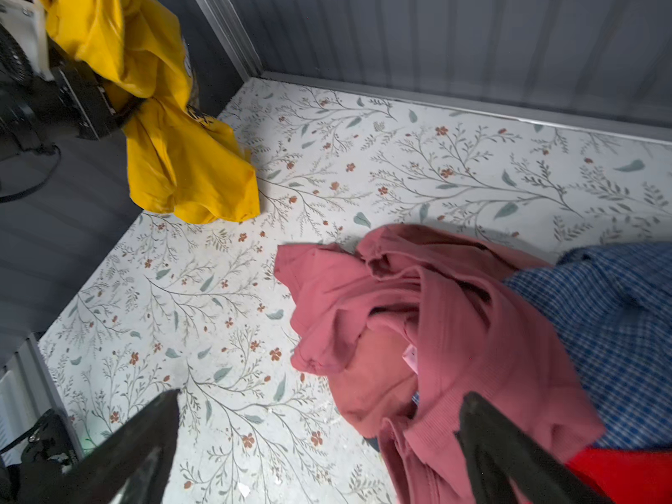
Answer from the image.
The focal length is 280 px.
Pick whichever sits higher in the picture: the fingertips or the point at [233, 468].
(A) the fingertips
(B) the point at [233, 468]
(A)

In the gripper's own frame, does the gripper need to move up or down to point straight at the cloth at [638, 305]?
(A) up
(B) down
(B)

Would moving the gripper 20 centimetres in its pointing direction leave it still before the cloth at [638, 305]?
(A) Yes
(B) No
(B)

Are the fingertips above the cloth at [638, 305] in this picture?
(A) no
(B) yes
(A)

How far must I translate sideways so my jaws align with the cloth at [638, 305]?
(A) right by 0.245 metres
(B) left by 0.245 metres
(A)

